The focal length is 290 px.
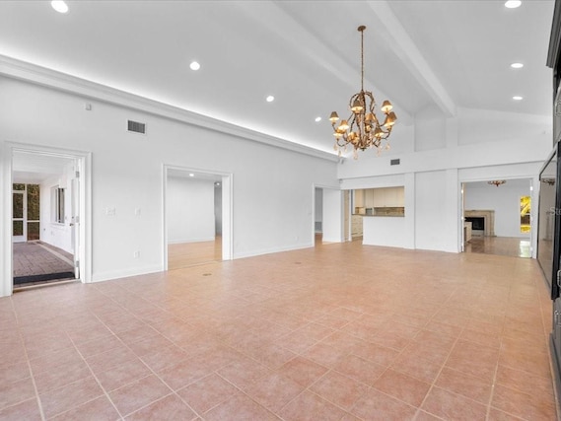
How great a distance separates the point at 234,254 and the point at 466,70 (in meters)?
5.92

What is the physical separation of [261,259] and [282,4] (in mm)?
4960

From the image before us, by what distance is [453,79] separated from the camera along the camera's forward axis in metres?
5.74

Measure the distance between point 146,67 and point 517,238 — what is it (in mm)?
13795

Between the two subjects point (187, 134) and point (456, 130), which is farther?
point (456, 130)

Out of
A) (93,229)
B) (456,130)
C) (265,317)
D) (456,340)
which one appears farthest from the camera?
(456,130)

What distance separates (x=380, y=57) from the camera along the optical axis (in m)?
4.95

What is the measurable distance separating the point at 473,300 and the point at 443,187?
5.11m

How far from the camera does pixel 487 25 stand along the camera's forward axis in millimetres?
3591

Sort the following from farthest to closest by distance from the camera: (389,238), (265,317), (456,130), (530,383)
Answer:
(389,238) > (456,130) > (265,317) > (530,383)

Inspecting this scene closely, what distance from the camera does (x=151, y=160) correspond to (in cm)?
549

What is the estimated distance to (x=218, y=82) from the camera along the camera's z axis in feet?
17.3

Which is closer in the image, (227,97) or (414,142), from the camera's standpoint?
(227,97)

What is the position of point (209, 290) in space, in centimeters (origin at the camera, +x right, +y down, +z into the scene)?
(-104, 117, 428)

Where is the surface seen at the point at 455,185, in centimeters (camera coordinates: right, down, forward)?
(473, -67, 784)

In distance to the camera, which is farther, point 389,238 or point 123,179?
point 389,238

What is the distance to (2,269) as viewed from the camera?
4028 mm

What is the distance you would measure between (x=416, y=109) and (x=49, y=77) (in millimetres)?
8151

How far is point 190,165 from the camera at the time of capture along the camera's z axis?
6109mm

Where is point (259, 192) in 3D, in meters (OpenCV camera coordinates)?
(-0.53, -0.46, 7.56)

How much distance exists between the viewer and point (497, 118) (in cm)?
722

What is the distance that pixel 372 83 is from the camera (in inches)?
235

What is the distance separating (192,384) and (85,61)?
458 centimetres
